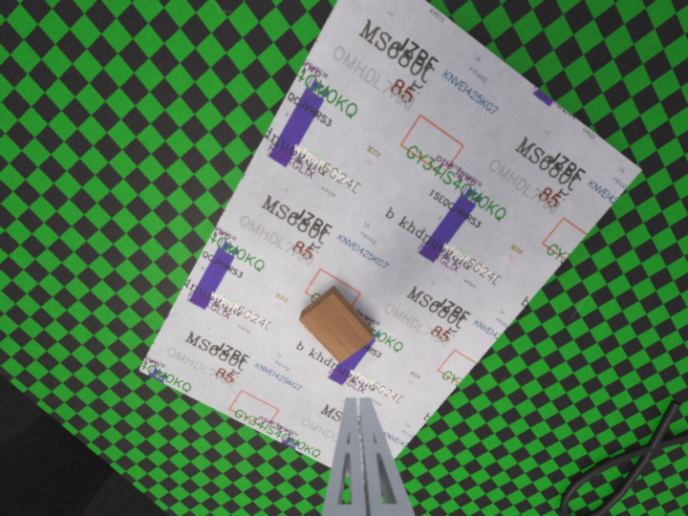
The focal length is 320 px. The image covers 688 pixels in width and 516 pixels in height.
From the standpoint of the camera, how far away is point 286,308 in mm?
169

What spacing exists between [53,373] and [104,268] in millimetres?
79

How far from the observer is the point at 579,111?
0.15 meters

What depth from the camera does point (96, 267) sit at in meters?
0.18

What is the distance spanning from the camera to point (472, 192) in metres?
0.15

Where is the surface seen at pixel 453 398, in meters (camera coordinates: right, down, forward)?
(0.067, 0.086, 0.197)

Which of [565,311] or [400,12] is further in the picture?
[565,311]

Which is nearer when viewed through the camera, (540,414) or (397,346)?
(397,346)

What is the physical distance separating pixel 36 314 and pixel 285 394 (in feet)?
0.48

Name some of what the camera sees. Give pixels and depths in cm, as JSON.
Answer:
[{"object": "book", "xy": [385, 220], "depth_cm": 15.6}, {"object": "block", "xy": [336, 325], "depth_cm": 15.9}]

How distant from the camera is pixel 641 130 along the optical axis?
0.513ft

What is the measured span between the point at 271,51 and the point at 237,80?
0.82 inches

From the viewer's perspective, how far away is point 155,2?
0.14 m

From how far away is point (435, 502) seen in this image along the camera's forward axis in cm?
21.9

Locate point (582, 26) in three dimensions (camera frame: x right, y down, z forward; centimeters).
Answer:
(10.6, -10.3, 14.5)

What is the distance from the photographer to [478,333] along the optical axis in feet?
0.56

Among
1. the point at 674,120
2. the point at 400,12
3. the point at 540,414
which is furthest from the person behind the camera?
the point at 540,414

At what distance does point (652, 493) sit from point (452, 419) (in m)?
0.15
